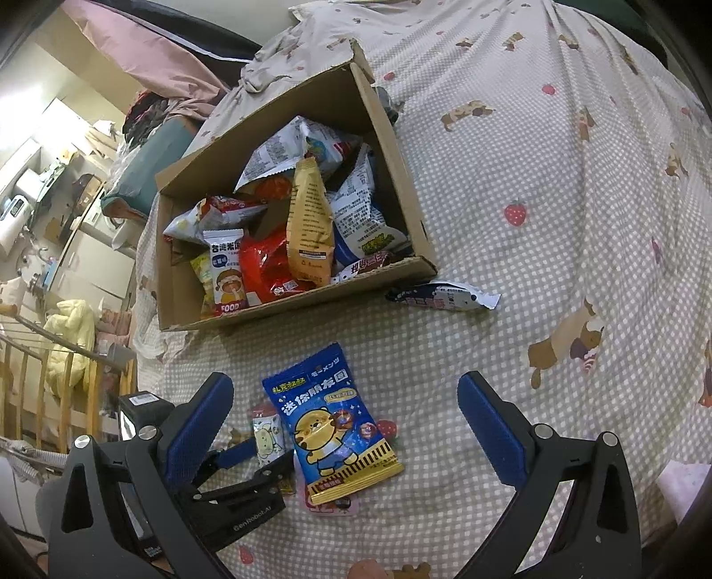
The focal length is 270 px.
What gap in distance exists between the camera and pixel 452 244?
0.221m

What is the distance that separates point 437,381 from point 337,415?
0.078 m

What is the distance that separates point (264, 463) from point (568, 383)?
262 mm

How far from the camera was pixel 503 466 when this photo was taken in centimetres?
6.4

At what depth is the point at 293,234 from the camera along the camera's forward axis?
0.216 meters

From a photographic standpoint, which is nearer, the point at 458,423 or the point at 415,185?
the point at 458,423

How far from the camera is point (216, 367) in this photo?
0.298 meters

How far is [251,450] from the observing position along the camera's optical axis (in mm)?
231

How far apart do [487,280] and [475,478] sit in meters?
0.148

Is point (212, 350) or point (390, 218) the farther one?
point (212, 350)

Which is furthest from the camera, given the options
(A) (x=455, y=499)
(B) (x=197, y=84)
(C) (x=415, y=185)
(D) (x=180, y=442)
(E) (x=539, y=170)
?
(B) (x=197, y=84)

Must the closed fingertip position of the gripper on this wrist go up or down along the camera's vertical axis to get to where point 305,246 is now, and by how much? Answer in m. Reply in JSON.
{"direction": "up", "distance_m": 0.075}

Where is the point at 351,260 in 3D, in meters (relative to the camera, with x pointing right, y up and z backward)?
(0.005, 0.029, -0.222)

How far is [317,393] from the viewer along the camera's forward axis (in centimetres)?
20.7

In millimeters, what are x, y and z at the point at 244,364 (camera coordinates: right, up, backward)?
(-109, -75, -279)

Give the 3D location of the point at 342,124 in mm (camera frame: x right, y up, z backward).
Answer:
(-3, 179, -247)

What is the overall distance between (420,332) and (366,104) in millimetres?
175

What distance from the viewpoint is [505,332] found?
0.170 metres

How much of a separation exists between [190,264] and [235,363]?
14.0 cm

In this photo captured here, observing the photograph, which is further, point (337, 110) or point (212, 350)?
point (212, 350)

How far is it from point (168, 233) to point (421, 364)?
1.001ft

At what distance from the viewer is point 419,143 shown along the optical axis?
0.287 m

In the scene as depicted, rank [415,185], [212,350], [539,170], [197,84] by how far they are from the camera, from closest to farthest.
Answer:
[539,170] → [415,185] → [212,350] → [197,84]

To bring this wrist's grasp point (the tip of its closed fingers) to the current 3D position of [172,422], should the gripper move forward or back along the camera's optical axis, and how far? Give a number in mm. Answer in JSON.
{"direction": "back", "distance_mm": 58}

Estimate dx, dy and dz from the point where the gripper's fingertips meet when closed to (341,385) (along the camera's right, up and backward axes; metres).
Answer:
(-0.004, -0.033, -0.078)

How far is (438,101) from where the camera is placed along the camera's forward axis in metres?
0.292

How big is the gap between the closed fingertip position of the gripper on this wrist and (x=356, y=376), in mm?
94
